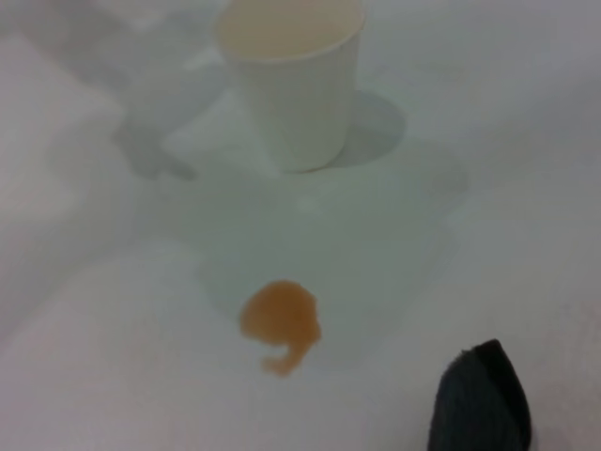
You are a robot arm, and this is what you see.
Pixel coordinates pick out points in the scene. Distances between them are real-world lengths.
Input: What's the straight distance from the spot at (262,62) over to the spot at (413,376)? Reply in plain English.
Output: The distance separating the spot at (262,62) and the spot at (413,376) is roughly 6.0 inches.
Input: What's the depth of the spot at (130,340) in this frame? Reply in plain English.
Output: The photo places the spot at (130,340) at a depth of 10.6 inches.
Input: distance from camera to the spot at (65,177)? Reply in plain English.
Output: The camera depth at the spot at (65,177) is 13.7 inches.
